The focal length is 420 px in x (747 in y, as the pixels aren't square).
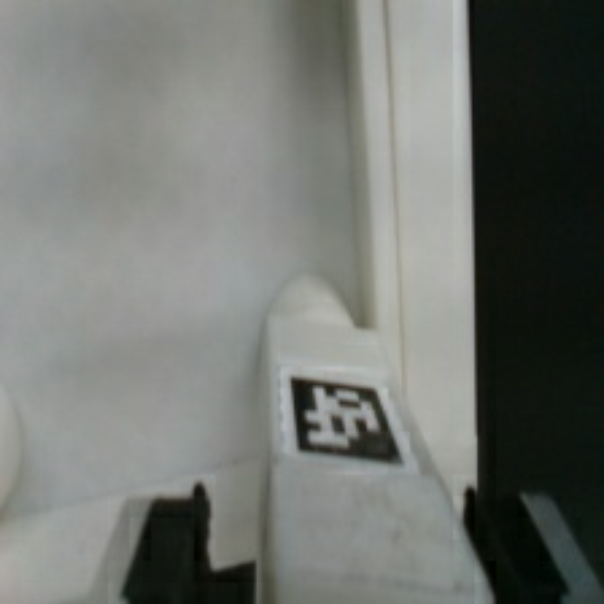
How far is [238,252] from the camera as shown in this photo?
5.57 inches

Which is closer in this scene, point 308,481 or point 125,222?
point 308,481

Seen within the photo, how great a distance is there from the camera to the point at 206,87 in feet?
0.437

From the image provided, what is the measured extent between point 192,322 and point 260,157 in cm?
3.9

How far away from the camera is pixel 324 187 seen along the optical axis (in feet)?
0.460

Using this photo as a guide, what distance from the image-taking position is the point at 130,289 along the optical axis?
0.140m

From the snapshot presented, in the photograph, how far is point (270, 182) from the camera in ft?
0.456

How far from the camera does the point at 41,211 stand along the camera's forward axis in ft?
0.441

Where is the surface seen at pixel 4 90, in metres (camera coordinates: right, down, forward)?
(-0.091, -0.035, 0.128)

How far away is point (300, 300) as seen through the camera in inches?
5.27

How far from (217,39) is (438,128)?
2.67 inches

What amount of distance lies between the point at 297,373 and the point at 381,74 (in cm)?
5.1

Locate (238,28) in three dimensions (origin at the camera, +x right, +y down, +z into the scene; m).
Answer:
(-0.021, -0.047, 0.131)

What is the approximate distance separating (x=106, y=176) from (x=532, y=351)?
149mm

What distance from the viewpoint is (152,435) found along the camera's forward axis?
0.487 feet

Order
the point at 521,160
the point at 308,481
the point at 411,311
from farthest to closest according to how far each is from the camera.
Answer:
the point at 521,160, the point at 411,311, the point at 308,481

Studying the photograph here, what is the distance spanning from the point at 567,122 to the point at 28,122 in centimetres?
17.3

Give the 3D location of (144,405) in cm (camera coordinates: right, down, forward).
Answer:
(-5.6, 2.1, 14.7)

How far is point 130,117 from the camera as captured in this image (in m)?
0.133

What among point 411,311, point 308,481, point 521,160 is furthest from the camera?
point 521,160

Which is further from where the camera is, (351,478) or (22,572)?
(22,572)

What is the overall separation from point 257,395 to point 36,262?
0.075 meters
